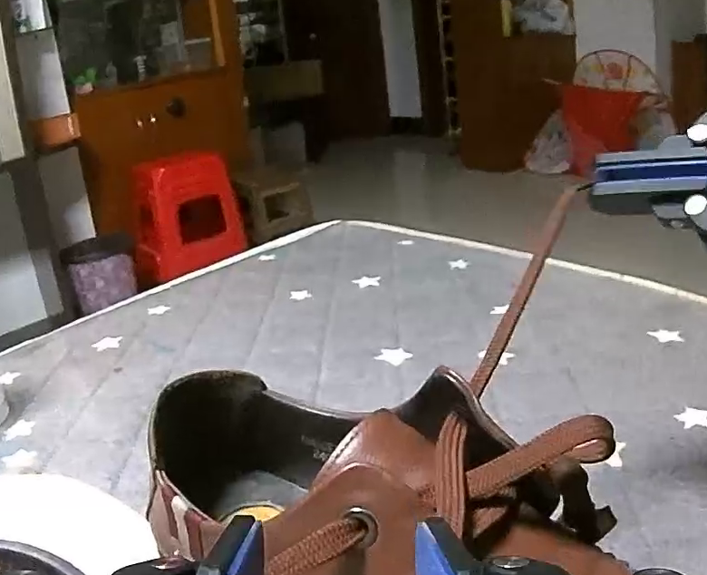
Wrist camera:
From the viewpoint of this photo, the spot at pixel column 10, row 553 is 305 mm away.
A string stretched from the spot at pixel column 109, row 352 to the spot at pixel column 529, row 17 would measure 4026 mm.
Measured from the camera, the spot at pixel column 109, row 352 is 529 mm away.
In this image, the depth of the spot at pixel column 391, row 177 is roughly 4120 mm.
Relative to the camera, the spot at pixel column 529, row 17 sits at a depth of 3914 mm.
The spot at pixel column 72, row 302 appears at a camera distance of 2102 mm.
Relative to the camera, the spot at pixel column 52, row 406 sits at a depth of 453 mm.
